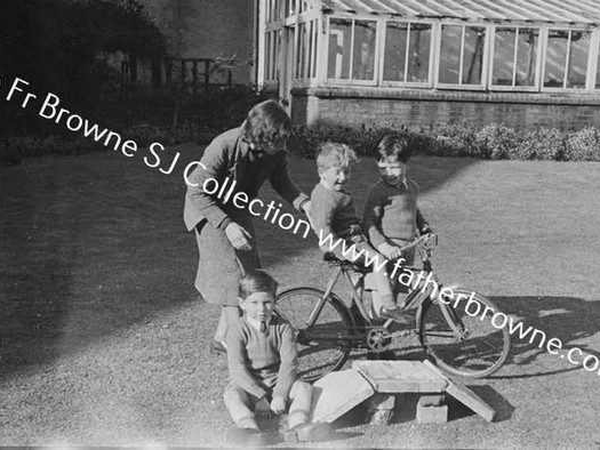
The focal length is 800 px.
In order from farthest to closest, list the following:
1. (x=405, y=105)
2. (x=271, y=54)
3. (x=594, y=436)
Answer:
(x=271, y=54)
(x=405, y=105)
(x=594, y=436)

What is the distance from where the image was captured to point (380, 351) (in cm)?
495

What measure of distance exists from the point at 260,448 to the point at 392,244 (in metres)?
1.75

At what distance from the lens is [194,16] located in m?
28.2

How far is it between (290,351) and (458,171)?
11048 millimetres

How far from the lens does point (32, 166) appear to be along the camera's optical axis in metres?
14.0

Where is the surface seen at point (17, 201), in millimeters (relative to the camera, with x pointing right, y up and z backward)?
(-3857, 320, -10970)

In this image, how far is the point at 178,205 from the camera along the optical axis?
11214 mm

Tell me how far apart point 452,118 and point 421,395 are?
14678 mm

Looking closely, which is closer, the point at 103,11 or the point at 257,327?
the point at 257,327

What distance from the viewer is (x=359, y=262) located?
16.3ft

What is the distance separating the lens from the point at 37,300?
6.42 m

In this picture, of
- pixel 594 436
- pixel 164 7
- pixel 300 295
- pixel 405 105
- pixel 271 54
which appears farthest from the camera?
pixel 164 7

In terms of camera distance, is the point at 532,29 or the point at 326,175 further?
the point at 532,29

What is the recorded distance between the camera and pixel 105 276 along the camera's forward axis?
732 cm

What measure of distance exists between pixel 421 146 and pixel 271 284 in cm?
1301

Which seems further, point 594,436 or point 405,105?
point 405,105

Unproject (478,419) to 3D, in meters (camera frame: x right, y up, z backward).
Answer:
(0.96, -1.05, -4.31)

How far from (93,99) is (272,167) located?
13424 millimetres

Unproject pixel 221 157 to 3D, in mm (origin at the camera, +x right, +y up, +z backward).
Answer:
(-449, 387, -4562)

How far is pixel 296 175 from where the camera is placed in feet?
44.6

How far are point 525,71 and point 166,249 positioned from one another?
1314cm

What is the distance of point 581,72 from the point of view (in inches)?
761
